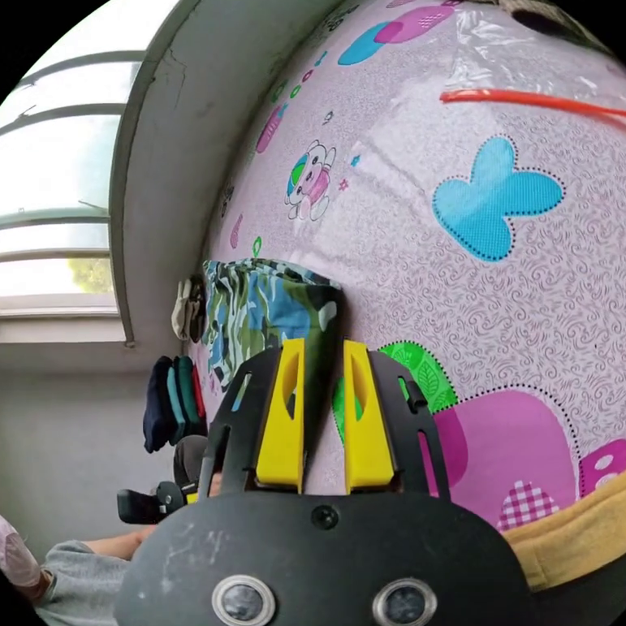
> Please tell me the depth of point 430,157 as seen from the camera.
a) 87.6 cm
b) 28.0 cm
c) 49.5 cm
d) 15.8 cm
d)
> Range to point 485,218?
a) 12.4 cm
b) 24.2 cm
a)
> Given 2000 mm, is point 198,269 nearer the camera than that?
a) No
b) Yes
b)
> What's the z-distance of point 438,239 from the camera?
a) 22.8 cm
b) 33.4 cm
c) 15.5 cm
c)
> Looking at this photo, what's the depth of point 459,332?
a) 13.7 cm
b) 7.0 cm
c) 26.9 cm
a)
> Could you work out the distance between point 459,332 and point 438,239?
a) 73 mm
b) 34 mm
a)
